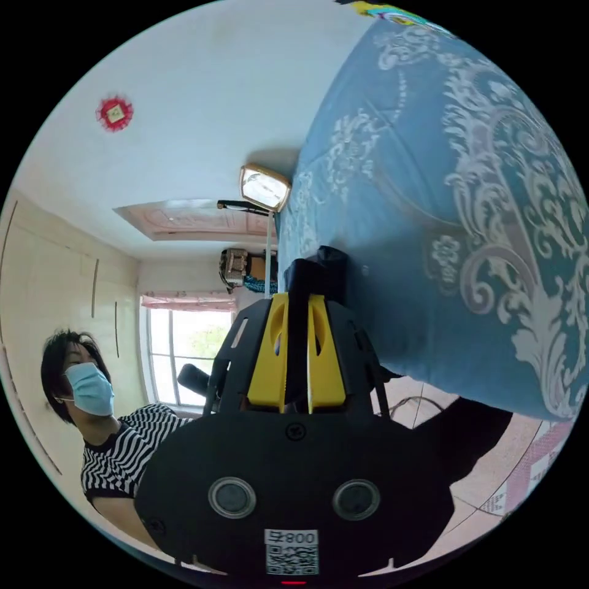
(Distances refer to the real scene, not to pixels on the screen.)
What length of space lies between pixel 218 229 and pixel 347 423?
2415mm

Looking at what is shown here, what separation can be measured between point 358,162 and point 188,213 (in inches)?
74.15

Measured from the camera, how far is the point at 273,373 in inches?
2.73

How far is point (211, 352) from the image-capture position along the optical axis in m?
3.304

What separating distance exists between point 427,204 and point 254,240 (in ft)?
7.639

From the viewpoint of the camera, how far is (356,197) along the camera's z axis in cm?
33.6

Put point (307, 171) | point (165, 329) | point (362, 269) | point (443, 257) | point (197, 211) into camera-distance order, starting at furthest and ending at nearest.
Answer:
point (165, 329)
point (197, 211)
point (307, 171)
point (362, 269)
point (443, 257)

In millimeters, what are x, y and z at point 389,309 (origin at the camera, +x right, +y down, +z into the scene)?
(144, 15, 251)

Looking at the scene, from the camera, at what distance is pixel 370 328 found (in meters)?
0.292

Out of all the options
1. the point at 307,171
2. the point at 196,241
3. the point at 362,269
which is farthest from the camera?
the point at 196,241

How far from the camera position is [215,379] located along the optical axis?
0.066 m

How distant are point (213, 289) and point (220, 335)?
38.17 inches

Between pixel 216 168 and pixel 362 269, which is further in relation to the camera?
pixel 216 168

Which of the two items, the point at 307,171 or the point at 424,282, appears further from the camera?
the point at 307,171

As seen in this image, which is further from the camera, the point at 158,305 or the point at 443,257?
the point at 158,305

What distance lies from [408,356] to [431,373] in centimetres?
4.2

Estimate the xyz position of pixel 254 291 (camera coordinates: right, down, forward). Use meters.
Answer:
(-0.806, -0.152, 3.145)

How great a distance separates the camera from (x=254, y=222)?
1.851 metres

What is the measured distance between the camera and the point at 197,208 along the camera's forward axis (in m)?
1.454

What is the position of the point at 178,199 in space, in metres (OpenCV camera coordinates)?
(-1.000, -0.845, 1.110)

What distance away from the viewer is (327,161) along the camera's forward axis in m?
0.464

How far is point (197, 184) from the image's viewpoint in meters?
0.978

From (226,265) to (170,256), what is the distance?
1.349 m
